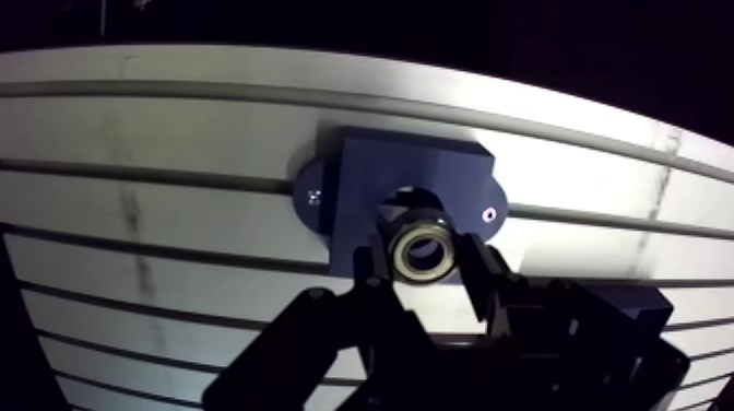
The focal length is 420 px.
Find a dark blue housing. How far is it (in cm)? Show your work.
Pixel: (404, 180)
Endpoints: (297, 216), (494, 162)
Apparent size = √((494 - 297)² + (216 - 162)²) = 204 px
Physical size ≈ 10.5 cm
Distance from the camera = focal length × physical size / apparent size = 420 × 10.5 / 204 = 21.6 cm
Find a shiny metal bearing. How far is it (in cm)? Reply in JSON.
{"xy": [423, 250], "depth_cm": 18.4}
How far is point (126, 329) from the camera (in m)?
0.267
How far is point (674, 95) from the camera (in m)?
0.210
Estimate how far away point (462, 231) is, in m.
0.213
